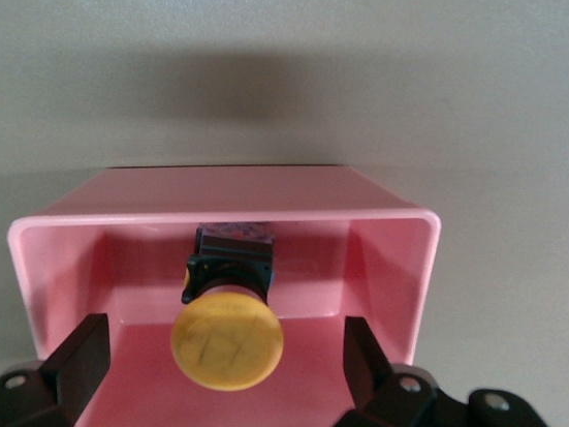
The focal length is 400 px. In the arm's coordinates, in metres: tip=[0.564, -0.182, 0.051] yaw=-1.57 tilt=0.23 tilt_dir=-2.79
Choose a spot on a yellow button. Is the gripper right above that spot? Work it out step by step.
Yellow button: at (228, 337)
Where the gripper would land: (230, 326)
Error right in the picture: about 0.000 m
Error up in the picture: about 0.018 m (measured in the arm's xy plane; from this camera angle, the point appears below the landing spot)
Picture right, in the arm's axes = (cos(yaw), sin(yaw)) = (cos(-1.57), sin(-1.57)) = (0.001, -1.000)
Picture up, in the arm's axes = (-sin(yaw), cos(yaw)) = (1.000, 0.001)
Move = error right * picture right + error up * picture up = 0.000 * (0.001, -1.000) + 0.018 * (1.000, 0.001) = (0.018, 0.000) m
Target = tip + move = (0.564, -0.182) + (0.018, 0.000) = (0.582, -0.182) m
Length of the move = sqrt(0.018^2 + 0.000^2) = 0.018 m
Lined up (within 0.02 m)? 0.018 < 0.02, so yes
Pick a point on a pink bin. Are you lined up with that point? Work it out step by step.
Pink bin: at (398, 251)
Where the gripper would land: (230, 326)
Error right in the picture: about 0.070 m
Error up in the picture: about 0.028 m
Picture right, in the arm's axes = (cos(yaw), sin(yaw)) = (cos(-1.57), sin(-1.57)) = (0.001, -1.000)
Picture up, in the arm's axes = (-sin(yaw), cos(yaw)) = (1.000, 0.001)
Move = error right * picture right + error up * picture up = 0.070 * (0.001, -1.000) + 0.028 * (1.000, 0.001) = (0.028, -0.070) m
Target = tip + move = (0.564, -0.182) + (0.028, -0.070) = (0.592, -0.252) m
Length of the move = sqrt(0.028^2 + (-0.070)^2) = 0.075 m
Lined up (within 0.02 m)? 0.075 >= 0.02, so no
